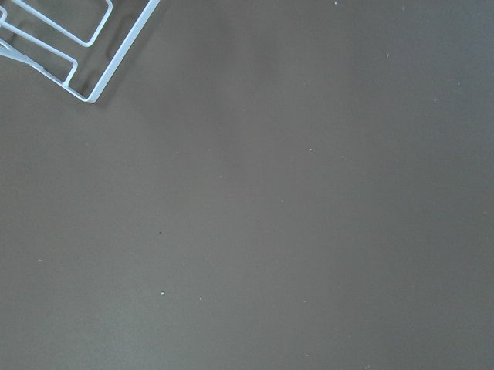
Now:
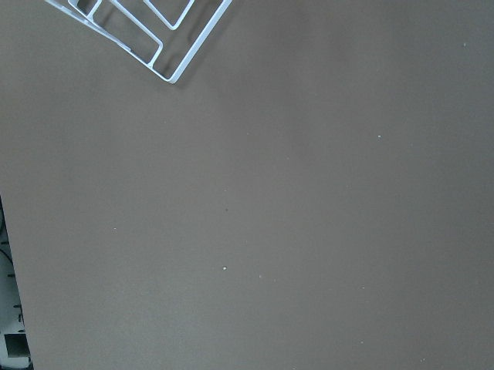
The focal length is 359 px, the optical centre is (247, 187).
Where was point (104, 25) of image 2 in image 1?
[12, 41]
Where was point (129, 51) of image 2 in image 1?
[41, 70]
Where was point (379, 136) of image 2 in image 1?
[309, 149]
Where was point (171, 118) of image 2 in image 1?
[94, 139]
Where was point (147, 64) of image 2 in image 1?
[62, 83]
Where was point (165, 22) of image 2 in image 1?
[77, 41]
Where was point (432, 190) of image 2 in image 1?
[364, 200]
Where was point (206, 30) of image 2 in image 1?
[125, 45]
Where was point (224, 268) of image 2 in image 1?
[161, 293]
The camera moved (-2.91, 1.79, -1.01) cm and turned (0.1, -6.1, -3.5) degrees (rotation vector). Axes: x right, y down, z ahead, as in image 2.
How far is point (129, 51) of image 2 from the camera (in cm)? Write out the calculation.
Same point in image 1: (41, 70)
Lens distortion: small
With the camera's turn undone = (41, 70) rotated by (-0.1, 6.1, 3.5) degrees = (96, 66)
Shift in x = 96 − 129 = -33 px
Pixels from centre = 96 − 247 = -151 px
Depth = (focal length × move right − pixels from centre × move ahead) ÷ shift = (359 × (-2.91) − (-151) × (-1.01)) ÷ (-33) = (-1044.69 − 152.51) ÷ (-33) = -1197.2 ÷ (-33) = 36.3 cm
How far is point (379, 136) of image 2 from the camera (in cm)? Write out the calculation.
Same point in image 1: (309, 149)
Lens distortion: small
With the camera's turn undone = (309, 149) rotated by (-0.1, 6.1, 3.5) degrees = (351, 154)
Shift in x = 351 − 379 = -28 px
Pixels from centre = 351 − 247 = 104 px
Depth = (focal length × move right − pixels from centre × move ahead) ÷ shift = (359 × (-2.91) − 104 × (-1.01)) ÷ (-28) = (-1044.69 − (-105.04)) ÷ (-28) = -939.65 ÷ (-28) = 33.6 cm
